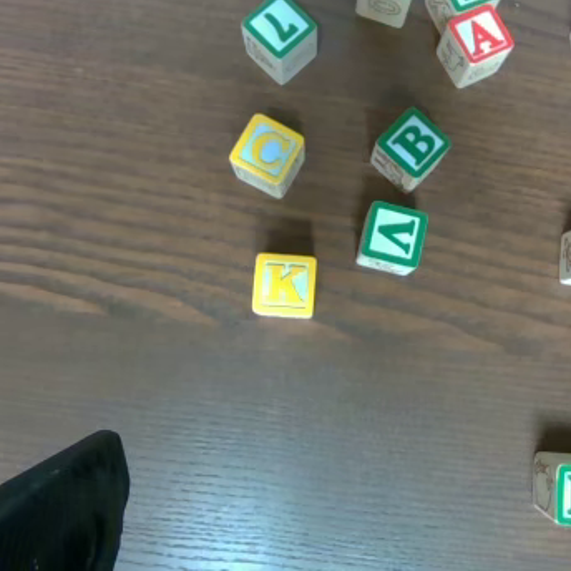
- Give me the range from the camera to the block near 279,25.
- Roughly 28.8 cm
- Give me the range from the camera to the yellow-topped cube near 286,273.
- Roughly 27.1 cm
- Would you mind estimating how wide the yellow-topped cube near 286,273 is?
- Roughly 3.0 cm
